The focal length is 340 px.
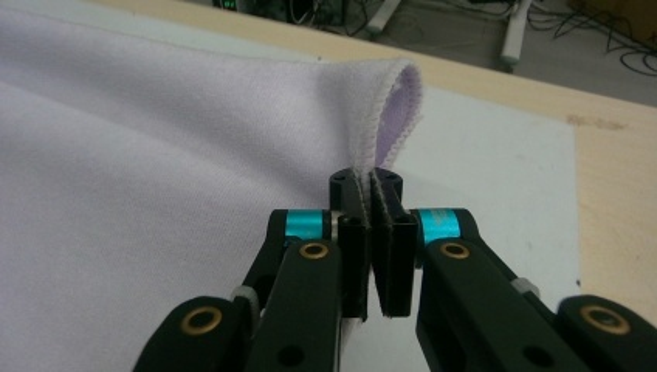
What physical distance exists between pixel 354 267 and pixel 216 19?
13.45 inches

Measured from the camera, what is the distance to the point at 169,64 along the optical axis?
171mm

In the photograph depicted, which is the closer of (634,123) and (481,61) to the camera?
(634,123)

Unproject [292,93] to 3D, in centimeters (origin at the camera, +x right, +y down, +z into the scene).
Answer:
(-1.6, -4.3, 15.5)

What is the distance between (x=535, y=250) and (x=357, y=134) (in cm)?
12.5

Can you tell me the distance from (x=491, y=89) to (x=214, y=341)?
30.7cm

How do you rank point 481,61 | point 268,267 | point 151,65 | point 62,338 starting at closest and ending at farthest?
1. point 268,267
2. point 62,338
3. point 151,65
4. point 481,61

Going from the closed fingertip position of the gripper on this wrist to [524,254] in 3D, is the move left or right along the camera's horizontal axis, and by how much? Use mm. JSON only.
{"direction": "right", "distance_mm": 93}

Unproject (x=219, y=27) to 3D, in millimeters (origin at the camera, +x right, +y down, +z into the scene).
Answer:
(-106, -157, 328)

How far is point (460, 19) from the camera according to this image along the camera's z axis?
1604 millimetres

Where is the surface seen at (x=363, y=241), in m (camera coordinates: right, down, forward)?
(0.008, 0.013, 0.079)

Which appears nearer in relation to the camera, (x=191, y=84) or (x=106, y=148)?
(x=191, y=84)

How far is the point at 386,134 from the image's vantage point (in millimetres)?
149

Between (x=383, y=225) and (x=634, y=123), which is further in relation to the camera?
(x=634, y=123)

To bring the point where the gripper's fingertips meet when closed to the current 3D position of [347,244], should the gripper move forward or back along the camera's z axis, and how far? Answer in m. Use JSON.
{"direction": "back", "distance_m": 0.033}

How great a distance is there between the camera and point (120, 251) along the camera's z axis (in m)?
0.161

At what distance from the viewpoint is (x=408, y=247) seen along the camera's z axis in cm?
7.7

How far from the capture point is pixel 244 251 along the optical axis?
157 mm

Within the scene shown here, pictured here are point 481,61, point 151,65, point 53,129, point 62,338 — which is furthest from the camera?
point 481,61

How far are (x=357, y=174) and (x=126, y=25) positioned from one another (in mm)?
317

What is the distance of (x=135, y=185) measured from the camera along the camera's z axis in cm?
17.7

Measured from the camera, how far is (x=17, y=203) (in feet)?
0.580

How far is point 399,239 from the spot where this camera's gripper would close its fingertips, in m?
0.037

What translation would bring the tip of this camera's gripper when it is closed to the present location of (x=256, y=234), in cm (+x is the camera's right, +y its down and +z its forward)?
(-4.3, 1.5, 4.9)

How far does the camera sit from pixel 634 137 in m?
0.259

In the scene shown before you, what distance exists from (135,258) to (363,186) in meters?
0.121

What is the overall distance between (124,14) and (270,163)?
27.8 cm
